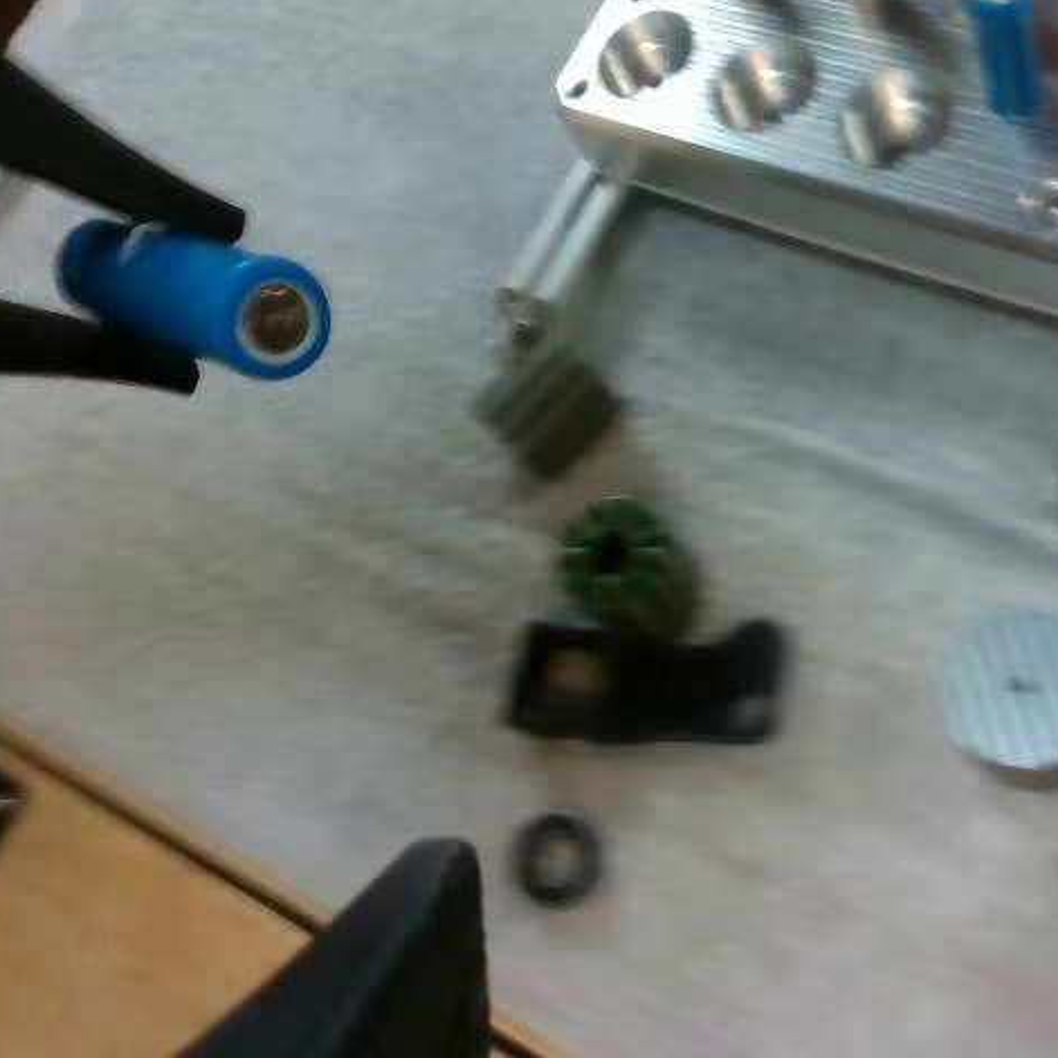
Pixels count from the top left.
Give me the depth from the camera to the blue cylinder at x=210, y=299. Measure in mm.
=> 194mm.
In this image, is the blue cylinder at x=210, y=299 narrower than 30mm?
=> Yes
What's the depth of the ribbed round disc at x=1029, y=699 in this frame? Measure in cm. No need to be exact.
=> It's 40cm away.
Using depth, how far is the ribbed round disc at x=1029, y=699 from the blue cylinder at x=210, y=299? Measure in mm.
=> 273mm or so.
